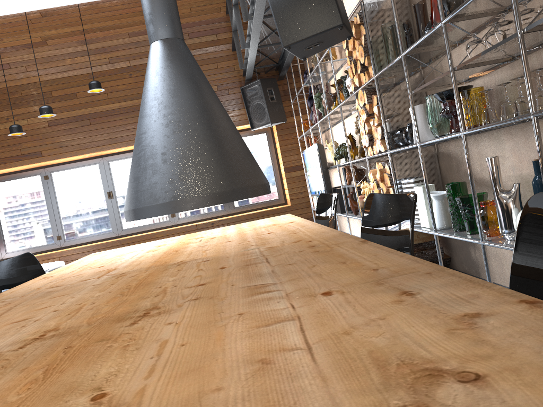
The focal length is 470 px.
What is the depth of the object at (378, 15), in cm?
358.0
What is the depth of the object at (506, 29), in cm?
204.1
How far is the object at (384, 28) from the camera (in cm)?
358.2
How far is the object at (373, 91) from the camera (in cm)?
372.1
